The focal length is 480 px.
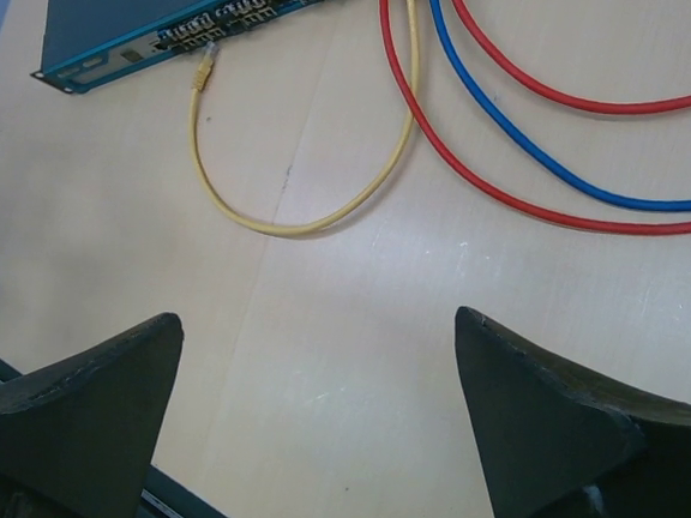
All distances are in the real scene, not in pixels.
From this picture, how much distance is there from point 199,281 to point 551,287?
0.262 m

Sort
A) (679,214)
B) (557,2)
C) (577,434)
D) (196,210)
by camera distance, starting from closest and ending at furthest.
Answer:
1. (577,434)
2. (679,214)
3. (557,2)
4. (196,210)

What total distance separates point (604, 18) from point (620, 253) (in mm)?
141

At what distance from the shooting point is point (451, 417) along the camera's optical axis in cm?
28.3

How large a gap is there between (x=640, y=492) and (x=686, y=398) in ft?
0.727

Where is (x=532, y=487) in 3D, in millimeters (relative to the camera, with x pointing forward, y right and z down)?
(93, 37, 45)

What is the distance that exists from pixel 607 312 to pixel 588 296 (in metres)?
0.012

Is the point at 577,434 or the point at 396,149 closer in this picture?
the point at 577,434

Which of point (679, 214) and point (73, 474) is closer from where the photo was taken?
point (73, 474)

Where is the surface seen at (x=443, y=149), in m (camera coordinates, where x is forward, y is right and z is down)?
(0.300, 0.061, -0.069)

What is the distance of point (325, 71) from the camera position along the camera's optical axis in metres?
0.362

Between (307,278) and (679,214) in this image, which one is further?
(307,278)

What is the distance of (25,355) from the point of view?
1.547 feet

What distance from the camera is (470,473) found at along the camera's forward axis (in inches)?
10.78

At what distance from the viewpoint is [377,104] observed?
0.338m

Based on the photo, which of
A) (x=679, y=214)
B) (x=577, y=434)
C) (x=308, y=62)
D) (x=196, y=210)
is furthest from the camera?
(x=196, y=210)

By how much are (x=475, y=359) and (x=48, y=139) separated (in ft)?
1.800

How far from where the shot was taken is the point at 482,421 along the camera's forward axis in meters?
0.124

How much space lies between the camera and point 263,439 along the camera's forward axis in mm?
336

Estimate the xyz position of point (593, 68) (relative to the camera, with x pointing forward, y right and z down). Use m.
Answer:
(0.279, 0.145, -0.111)

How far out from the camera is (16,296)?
494 millimetres

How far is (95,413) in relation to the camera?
94mm

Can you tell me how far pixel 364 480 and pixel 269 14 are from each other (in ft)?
1.167
